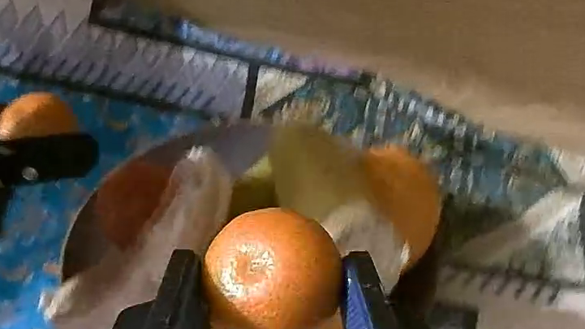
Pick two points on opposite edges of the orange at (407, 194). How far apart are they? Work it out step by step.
Real size ≈ 5.1 cm
Endpoints: (386, 145), (429, 244)
Apparent size = √((429 - 386)² + (244 - 145)²) = 108 px
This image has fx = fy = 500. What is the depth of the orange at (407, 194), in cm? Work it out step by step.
Distance = focal length · real size / apparent size = 500 · 5.1 / 108 = 23.6 cm
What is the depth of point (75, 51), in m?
0.316
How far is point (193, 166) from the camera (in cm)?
22.3
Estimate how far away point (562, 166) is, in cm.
25.9
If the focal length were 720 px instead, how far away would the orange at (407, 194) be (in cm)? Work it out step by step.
Distance = focal length · real size / apparent size = 720 · 5.1 / 108 = 34.0 cm
